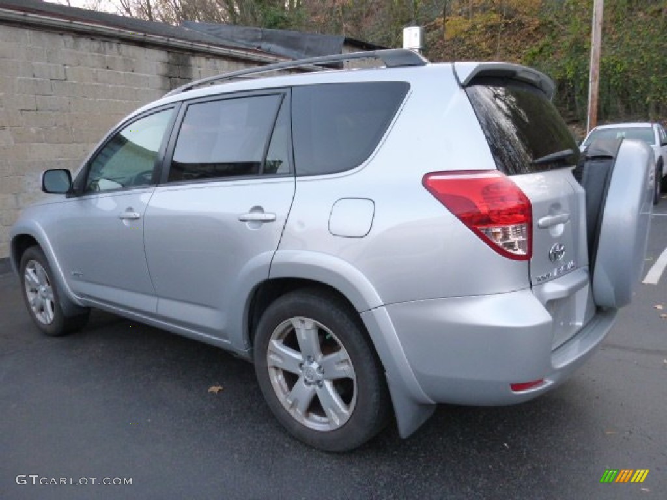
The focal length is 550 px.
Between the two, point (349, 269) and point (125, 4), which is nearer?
point (349, 269)

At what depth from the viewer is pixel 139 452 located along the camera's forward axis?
9.37ft

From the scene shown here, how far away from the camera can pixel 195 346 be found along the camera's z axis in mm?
4293

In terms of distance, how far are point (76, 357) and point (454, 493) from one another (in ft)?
9.83

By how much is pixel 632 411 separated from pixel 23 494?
315 centimetres

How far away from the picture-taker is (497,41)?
22.6m

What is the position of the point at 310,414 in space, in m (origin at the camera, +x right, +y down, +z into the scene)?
(-0.12, 0.84, 2.83)

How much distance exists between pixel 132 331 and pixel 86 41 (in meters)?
5.06

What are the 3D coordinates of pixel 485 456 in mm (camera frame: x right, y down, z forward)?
(749, 1016, 2727)

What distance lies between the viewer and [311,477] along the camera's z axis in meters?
2.61

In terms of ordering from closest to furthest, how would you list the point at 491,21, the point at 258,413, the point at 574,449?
the point at 574,449 → the point at 258,413 → the point at 491,21

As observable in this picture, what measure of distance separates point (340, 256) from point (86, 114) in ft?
22.2

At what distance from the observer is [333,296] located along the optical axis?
2621mm

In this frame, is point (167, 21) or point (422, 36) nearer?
point (422, 36)

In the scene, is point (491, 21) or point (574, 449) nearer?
point (574, 449)

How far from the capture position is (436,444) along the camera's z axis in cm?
284

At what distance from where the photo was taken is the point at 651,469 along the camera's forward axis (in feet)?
8.39

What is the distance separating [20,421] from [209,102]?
2.18m

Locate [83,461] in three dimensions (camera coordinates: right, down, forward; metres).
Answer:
(-1.26, 1.07, 2.80)

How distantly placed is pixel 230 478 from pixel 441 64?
2160 mm

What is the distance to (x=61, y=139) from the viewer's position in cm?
761

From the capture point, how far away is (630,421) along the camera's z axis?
2.97m

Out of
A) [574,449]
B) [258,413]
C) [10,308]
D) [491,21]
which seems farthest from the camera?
[491,21]
